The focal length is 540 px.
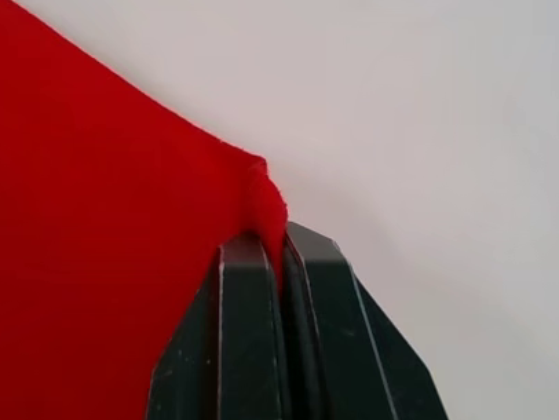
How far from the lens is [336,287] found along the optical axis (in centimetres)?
7.0

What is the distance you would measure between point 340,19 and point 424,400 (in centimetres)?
12.4

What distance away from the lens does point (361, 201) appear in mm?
126

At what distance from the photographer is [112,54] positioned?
15.1 centimetres

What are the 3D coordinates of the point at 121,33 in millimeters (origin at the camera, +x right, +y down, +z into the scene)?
(-46, -52, 156)

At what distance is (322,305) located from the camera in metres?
0.067

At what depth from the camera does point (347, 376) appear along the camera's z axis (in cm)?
6.0

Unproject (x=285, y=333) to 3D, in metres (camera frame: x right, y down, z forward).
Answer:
(0.001, 0.016, 0.071)

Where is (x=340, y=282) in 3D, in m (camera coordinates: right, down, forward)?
(0.008, 0.009, 0.071)

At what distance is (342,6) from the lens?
0.530 ft

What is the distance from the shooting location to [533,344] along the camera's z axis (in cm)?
11.0

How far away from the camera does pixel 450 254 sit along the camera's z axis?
0.121 metres

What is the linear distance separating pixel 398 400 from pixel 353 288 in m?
0.015

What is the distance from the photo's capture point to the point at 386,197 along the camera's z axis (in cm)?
12.7
